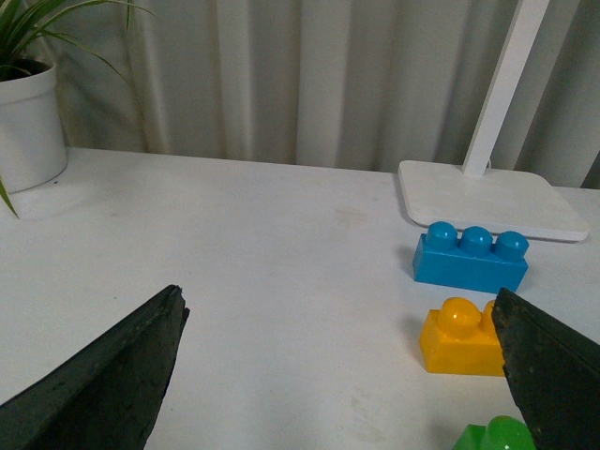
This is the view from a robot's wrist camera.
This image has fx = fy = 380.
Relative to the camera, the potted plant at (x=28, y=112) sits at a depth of 17.3 inches.
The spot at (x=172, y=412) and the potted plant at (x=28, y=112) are 15.8 inches apart.
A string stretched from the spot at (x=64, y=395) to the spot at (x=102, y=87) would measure 26.1 inches.
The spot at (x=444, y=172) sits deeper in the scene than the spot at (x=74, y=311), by 9.2 inches.
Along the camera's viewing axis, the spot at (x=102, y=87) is 23.7 inches out.
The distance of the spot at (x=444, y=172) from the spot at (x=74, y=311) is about 19.5 inches.
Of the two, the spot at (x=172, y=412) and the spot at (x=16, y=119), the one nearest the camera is the spot at (x=172, y=412).
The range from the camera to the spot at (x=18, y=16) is 18.1 inches.
